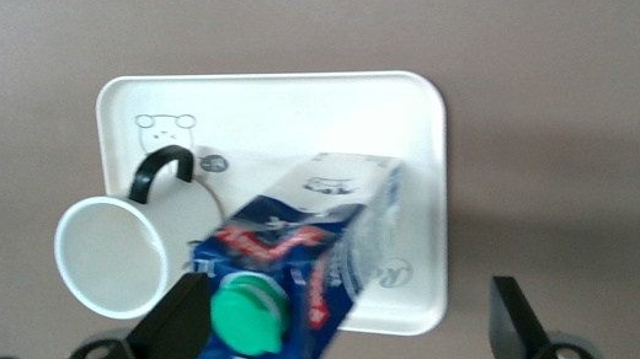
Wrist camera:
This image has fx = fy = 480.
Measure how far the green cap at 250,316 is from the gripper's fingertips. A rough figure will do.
62 mm
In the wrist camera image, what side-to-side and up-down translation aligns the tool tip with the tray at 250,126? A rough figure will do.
left by 102 mm, then up by 22 mm
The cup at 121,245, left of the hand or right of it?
left
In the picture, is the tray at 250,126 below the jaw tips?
no
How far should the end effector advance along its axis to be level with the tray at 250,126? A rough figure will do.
246 mm
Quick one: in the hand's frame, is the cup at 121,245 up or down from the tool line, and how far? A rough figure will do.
down by 78 mm
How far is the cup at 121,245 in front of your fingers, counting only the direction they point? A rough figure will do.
232 mm
